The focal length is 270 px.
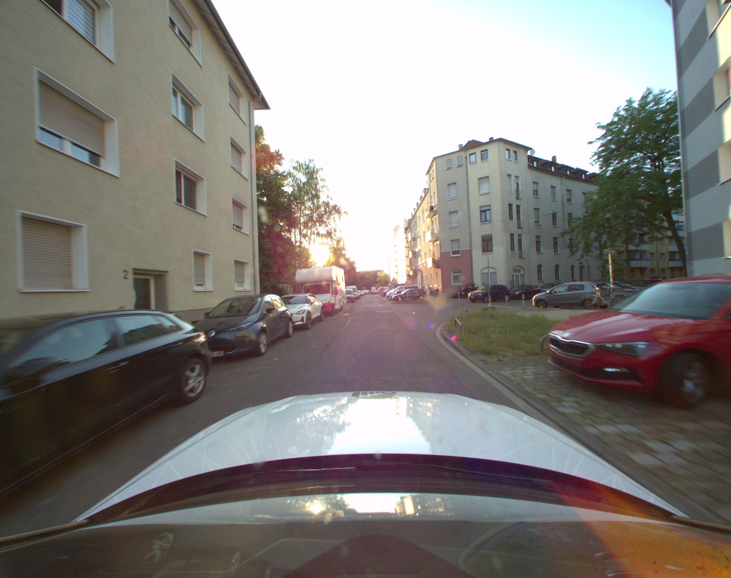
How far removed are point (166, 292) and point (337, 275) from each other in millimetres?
10597

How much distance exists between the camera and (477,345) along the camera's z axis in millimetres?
6622

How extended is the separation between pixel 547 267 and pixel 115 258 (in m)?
39.8

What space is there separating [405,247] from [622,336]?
5774 centimetres

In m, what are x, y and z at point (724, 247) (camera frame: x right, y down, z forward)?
(13.50, -1.49, 10.43)

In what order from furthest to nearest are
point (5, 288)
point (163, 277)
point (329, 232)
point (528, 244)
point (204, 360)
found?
point (528, 244) → point (329, 232) → point (163, 277) → point (5, 288) → point (204, 360)

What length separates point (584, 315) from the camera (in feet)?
15.3

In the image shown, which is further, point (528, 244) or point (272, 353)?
point (528, 244)

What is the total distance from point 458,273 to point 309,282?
88.9 ft

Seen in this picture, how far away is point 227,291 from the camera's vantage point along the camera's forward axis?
12.9 metres

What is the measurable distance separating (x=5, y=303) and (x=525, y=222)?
38110mm

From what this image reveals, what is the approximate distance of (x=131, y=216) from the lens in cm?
793

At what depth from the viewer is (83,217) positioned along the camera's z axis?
21.5ft

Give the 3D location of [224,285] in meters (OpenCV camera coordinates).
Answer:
(-6.80, -0.07, 12.69)

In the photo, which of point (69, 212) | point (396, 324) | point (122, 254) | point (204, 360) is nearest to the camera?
point (204, 360)

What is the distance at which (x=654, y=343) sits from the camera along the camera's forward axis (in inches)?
128

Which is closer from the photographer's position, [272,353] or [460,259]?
[272,353]

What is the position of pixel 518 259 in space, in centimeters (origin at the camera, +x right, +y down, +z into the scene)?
(1705, -322, 3162)

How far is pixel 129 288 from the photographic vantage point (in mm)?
7746

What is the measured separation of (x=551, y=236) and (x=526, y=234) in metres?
5.22

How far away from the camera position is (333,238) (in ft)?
103

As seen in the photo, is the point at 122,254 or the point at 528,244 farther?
the point at 528,244

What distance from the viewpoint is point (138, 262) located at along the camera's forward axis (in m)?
8.06
